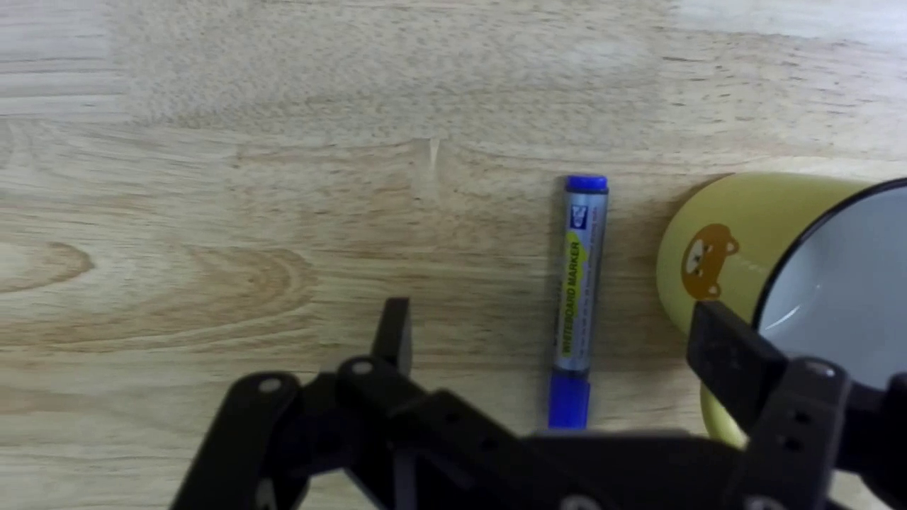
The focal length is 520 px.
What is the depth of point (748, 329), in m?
0.135
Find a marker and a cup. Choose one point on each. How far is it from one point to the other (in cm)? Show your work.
Marker: at (584, 186), depth ≈ 22.0 cm
Cup: at (785, 241), depth ≈ 16.2 cm
Offset in the image plane ≈ 5.5 cm
Depth offset = 22.0 - 16.2 = 5.8 cm
Straight-line distance = √(offset in the image plane² + depth offset²) = √(5.5² + 5.8²) = 8.0 cm
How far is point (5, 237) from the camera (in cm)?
22.3
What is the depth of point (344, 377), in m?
0.111
